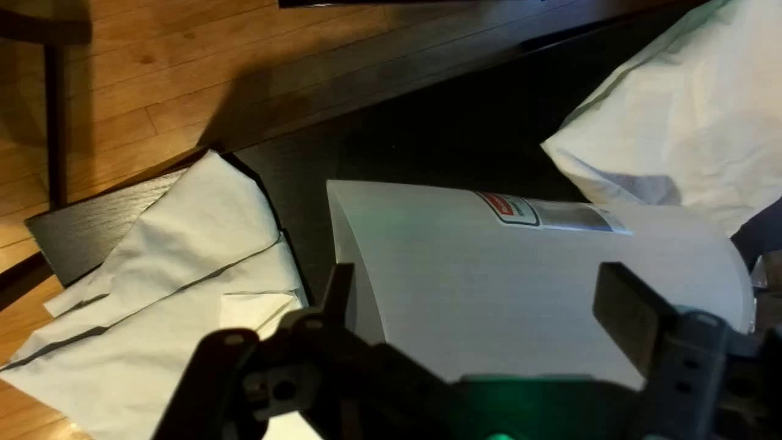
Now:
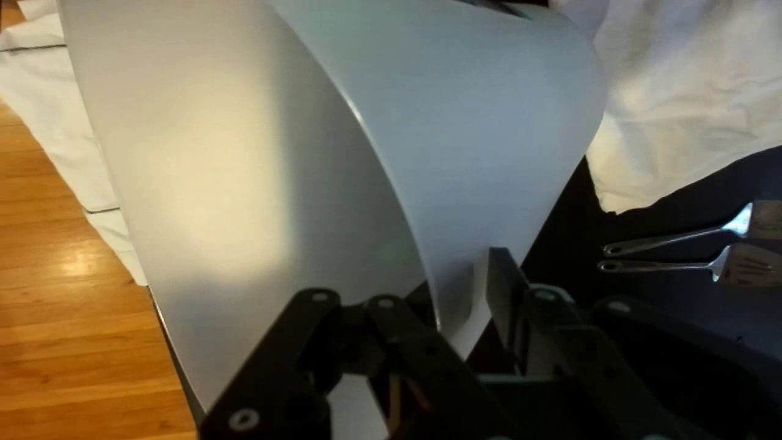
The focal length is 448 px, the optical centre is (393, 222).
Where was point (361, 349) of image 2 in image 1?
on the gripper
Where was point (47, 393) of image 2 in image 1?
out of view
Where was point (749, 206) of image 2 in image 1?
[761, 260]
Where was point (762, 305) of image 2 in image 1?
out of view
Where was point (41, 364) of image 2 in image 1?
out of view
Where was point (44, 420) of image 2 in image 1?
out of view
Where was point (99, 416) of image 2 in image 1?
out of view
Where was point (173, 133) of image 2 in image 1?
out of view
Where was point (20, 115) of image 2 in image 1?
[55, 407]
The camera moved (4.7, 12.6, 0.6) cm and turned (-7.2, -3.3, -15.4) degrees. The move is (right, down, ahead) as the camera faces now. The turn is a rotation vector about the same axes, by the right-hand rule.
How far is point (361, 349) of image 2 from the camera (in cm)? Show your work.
In image 1: it moves with the camera, so can't triangulate
Depth: about 10.4 cm
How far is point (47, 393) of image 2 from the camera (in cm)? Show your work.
In image 1: out of view, so can't triangulate
Depth: about 144.2 cm
